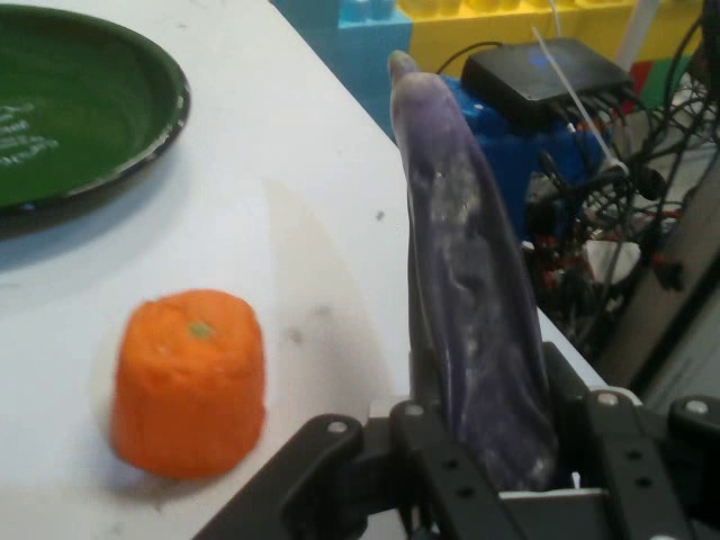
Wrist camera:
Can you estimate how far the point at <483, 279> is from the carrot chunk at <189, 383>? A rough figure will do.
111 mm
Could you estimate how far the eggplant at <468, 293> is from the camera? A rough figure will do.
170 mm
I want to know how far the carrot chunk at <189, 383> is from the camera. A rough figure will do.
229 mm
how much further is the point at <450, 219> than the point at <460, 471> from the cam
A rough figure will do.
68 mm
